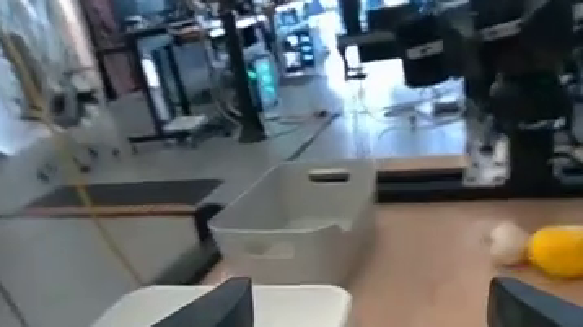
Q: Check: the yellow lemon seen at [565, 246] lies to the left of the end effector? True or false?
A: false
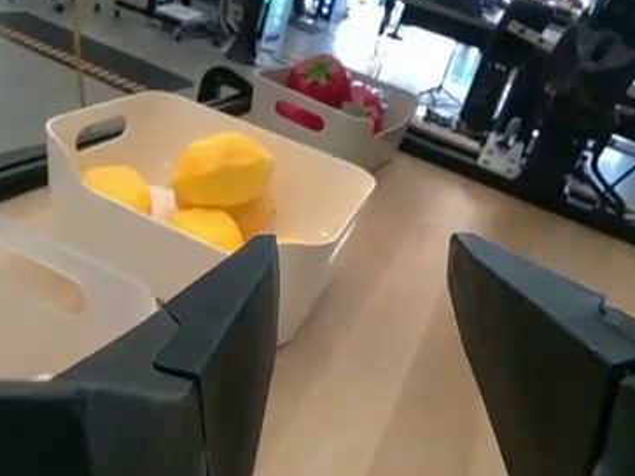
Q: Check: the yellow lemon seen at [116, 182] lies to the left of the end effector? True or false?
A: true
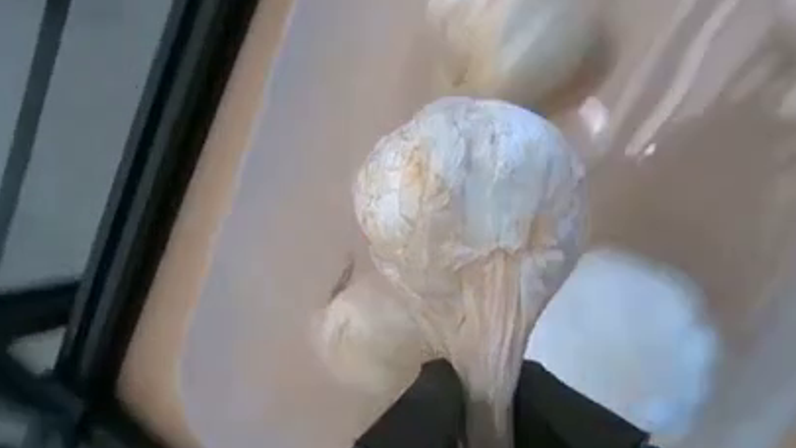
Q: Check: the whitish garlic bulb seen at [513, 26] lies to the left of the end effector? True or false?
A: false
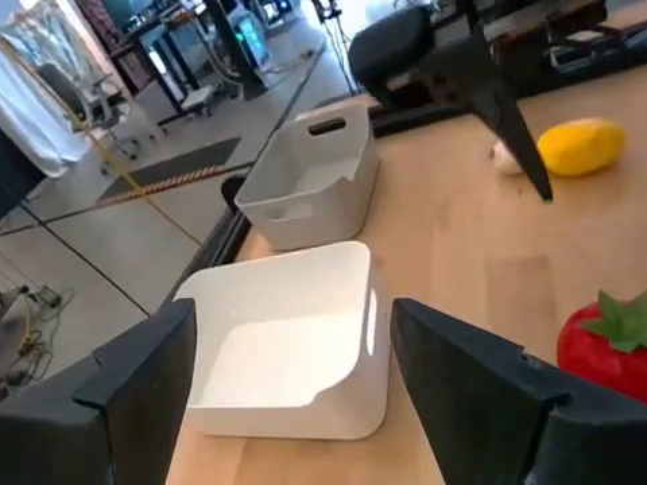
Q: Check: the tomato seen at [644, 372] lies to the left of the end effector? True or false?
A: false
